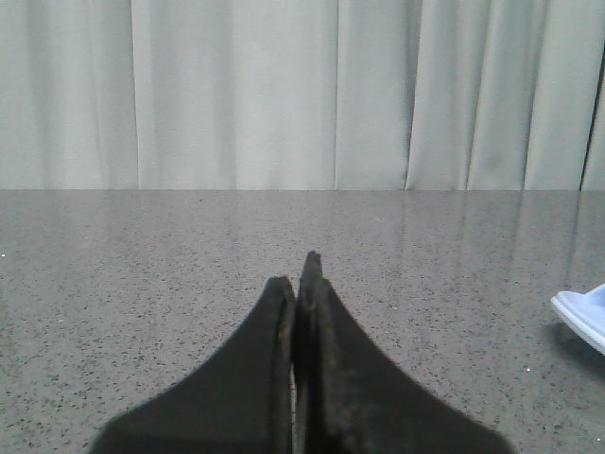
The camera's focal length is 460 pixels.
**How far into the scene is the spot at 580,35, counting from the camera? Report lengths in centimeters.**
Roughly 69.9 centimeters

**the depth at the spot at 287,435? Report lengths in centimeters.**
Roughly 7.1 centimeters

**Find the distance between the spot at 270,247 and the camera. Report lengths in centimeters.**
Roughly 50.3 centimeters

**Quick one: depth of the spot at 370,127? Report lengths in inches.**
Roughly 28.6 inches

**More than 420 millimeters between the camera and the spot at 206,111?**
Yes

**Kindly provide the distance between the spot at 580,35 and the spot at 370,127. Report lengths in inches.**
Roughly 13.3 inches

